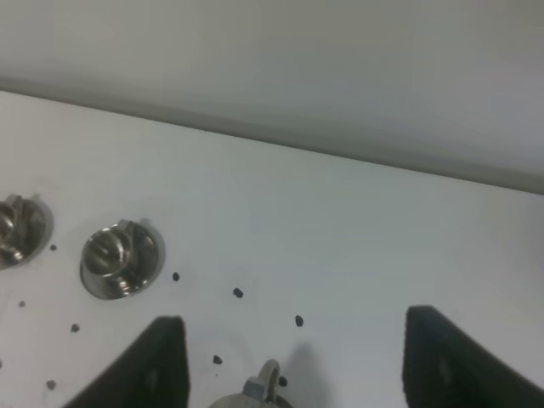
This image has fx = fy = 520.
How far away does the spot at (280, 223) sit from the point where this was shot? Answer in a sentence.
=> Relative to the camera, the spot at (280, 223) sits at a depth of 23.4 in.
From where this photo was taken, how far away is the spot at (474, 54)? Answer in a sentence.
=> The spot at (474, 54) is at a depth of 18.5 in.
Tell me if the spot at (101, 51) is beyond 10 in from the camera.
=> yes
For this image, is the camera closer to the spot at (70, 359) or not, when compared with the spot at (411, 45)?
=> no
How far is the spot at (262, 40) from where the picture was taken? Answer in a sentence.
=> The estimated depth of the spot at (262, 40) from the camera is 21.0 in.
What distance is the spot at (32, 84) from the camera at? Answer in a sentence.
=> The spot at (32, 84) has a depth from the camera of 30.4 in.
Find the distance between the spot at (70, 359) and the spot at (32, 84). Answer in a sentence.
=> Taking depth into account, the spot at (70, 359) and the spot at (32, 84) are 16.8 in apart.
How far from the spot at (411, 45) is the spot at (474, 54)? Answer in a sentence.
=> The distance separating the spot at (474, 54) and the spot at (411, 45) is roughly 2.2 in.
